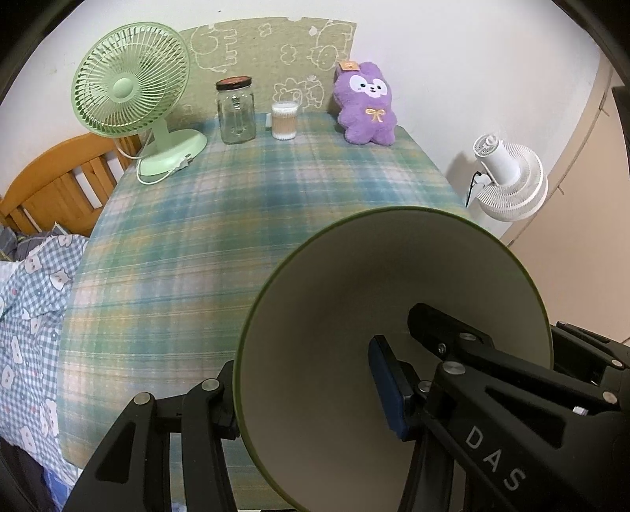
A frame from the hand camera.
the spot at pixel (167, 335) camera range: 22.8 centimetres
range to the spot at pixel (416, 204): 37.4 centimetres
depth of the spot at pixel (287, 97): 47.5 centimetres
Euclidean distance the spot at pixel (167, 335) to the spot at pixel (328, 103): 60.6 centimetres
the spot at pixel (324, 344) depth from viewpoint: 11.0 centimetres
the spot at pixel (134, 349) depth estimate: 21.2 centimetres
